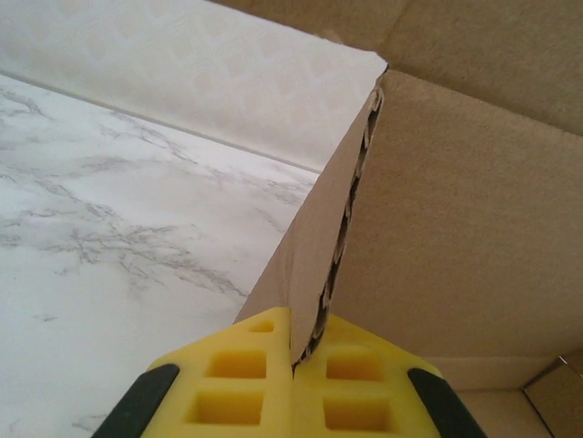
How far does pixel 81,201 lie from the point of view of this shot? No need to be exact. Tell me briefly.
Looks like 29 cm.

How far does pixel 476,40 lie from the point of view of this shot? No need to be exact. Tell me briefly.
Looks like 7 cm.

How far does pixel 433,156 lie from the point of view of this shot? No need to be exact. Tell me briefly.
Looks like 9 cm.

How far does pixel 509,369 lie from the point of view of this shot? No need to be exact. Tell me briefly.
Looks like 25 cm.

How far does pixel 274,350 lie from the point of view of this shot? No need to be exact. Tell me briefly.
Looks like 7 cm.

